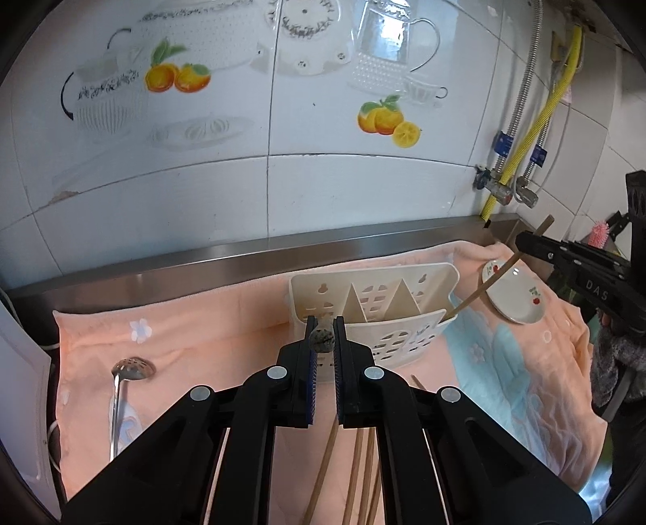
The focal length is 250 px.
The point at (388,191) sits 13.3 inches from the camera.
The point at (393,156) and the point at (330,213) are 4.5 inches apart.
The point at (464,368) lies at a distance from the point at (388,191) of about 11.7 inches.
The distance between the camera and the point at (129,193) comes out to 7.9 inches.
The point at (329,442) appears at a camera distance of 9.1 inches.
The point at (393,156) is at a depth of 11.9 inches.
